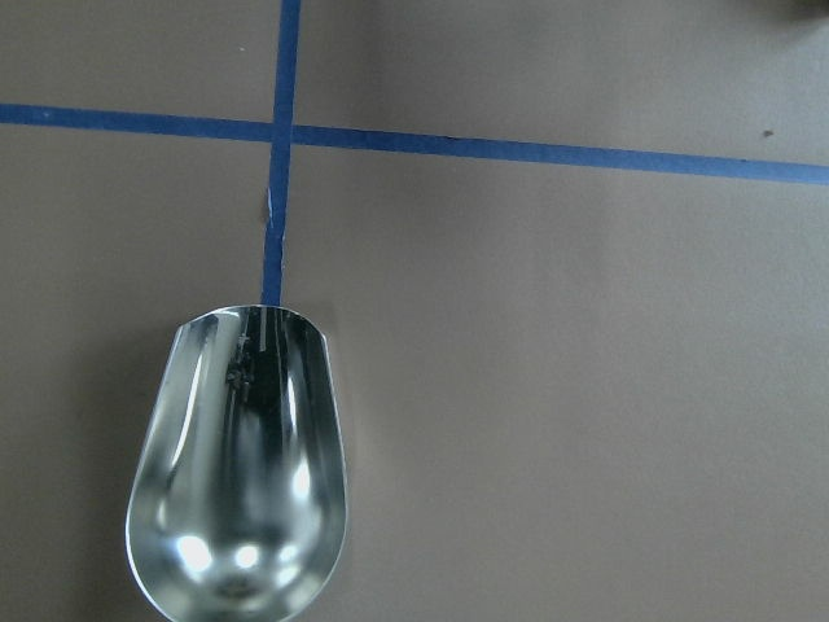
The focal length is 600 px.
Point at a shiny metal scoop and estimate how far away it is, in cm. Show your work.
Pixel: (237, 512)
Edge pixels: (139, 463), (343, 463)
Size in the image = 343 − 139 = 204 px
Actual size ≈ 9.4 cm
Depth = focal length × actual size ÷ size in the image = 600 × 9.4 ÷ 204 = 27.6 cm
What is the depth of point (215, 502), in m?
0.282
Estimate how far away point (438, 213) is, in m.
0.316
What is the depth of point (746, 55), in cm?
32.8
